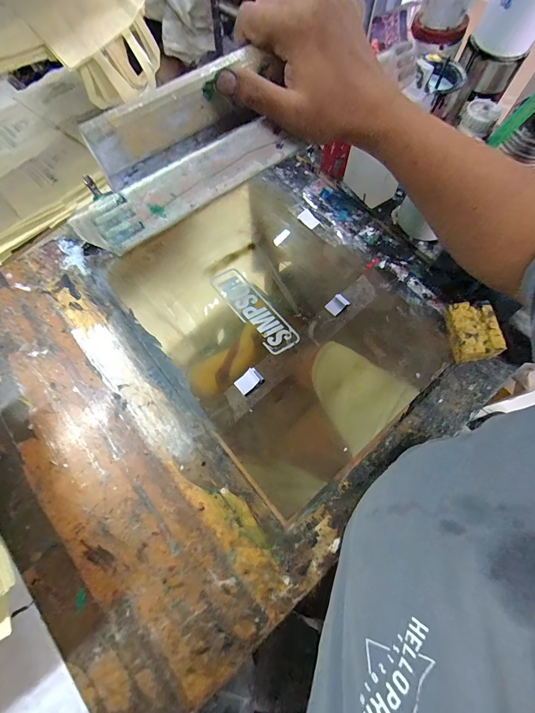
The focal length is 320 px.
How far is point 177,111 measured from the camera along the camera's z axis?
0.824 ft

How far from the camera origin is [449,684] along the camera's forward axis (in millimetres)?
167

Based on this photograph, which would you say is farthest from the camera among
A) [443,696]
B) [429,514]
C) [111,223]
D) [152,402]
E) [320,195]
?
[320,195]

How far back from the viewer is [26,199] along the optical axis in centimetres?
103.7

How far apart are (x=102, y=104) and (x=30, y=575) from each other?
1223 millimetres

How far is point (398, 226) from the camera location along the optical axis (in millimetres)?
619

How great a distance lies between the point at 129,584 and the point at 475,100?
99.2cm

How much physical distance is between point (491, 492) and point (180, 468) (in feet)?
1.261

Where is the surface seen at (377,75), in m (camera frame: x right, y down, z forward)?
(0.096, -0.245, 0.278)

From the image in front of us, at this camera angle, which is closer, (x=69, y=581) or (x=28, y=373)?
(x=69, y=581)

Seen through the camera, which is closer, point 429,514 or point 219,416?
point 429,514

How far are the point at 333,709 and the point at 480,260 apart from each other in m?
0.388

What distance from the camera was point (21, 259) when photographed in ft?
2.024

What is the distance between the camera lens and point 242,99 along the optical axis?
25.5 cm

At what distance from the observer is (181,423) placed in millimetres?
500

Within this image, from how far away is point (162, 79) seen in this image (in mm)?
2068

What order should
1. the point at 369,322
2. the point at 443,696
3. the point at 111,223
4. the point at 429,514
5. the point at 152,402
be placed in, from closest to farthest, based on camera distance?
the point at 443,696
the point at 111,223
the point at 429,514
the point at 152,402
the point at 369,322

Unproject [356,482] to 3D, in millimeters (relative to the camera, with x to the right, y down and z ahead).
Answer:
(131, 185, 469)

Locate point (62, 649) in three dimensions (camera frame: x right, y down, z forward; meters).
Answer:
(-0.254, 0.364, 0.395)

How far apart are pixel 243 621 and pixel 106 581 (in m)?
0.189

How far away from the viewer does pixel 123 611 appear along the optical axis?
0.413m

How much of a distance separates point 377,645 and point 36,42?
4.241ft
